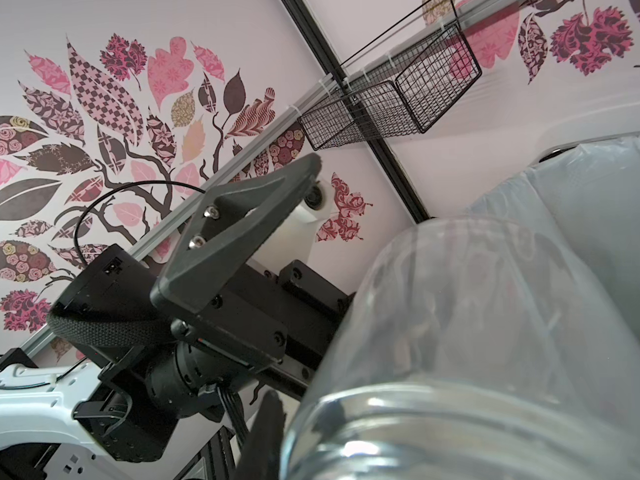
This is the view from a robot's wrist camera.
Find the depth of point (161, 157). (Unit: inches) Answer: 27
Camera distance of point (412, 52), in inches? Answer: 23
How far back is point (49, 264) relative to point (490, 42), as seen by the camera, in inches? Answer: 5
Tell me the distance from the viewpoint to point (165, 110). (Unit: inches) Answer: 27
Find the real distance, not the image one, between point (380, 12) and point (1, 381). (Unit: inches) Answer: 29
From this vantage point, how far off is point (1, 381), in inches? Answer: 13
